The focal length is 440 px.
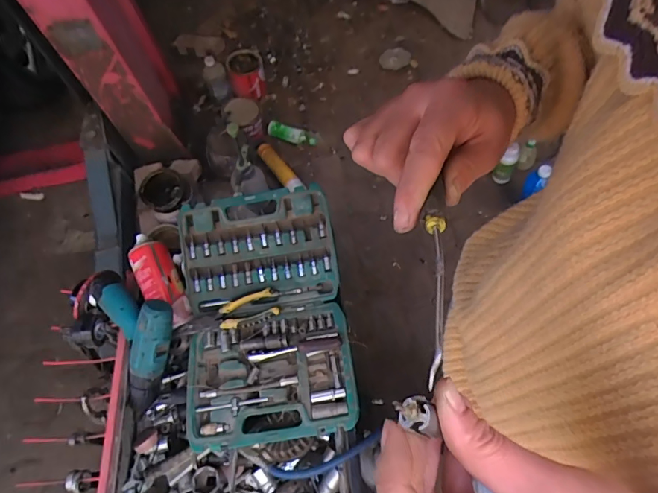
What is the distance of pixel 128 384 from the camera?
0.664 m

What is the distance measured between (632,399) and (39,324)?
1601mm

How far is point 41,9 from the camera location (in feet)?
3.218

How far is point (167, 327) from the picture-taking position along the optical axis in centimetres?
64.2

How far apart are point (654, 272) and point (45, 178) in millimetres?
1754

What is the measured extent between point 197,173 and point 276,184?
26.3 centimetres

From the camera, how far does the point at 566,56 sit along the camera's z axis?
330mm

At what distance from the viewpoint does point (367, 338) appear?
1.397 meters

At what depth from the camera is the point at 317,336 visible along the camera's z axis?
673 mm

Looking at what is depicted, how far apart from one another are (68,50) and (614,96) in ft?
4.002

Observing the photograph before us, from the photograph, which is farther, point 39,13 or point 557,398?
point 39,13

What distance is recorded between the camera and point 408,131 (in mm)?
250

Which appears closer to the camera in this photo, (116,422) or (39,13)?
(116,422)

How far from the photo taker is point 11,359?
1.371 m

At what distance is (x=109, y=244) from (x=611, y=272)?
1.394m

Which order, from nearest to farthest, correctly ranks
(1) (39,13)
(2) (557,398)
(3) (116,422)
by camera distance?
(2) (557,398) → (3) (116,422) → (1) (39,13)

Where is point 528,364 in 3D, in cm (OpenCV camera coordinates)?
(14.0, 8.3, 30.2)

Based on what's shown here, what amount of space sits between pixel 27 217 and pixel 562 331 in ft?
5.581

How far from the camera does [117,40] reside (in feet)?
3.659

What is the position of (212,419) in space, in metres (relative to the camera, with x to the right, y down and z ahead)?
(-0.168, 0.250, 0.634)

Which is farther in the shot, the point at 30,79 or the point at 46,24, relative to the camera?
the point at 30,79

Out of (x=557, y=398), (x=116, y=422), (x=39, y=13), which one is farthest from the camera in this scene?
(x=39, y=13)

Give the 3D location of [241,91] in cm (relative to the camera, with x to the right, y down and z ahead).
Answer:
(-33.4, -59.7, 168.8)
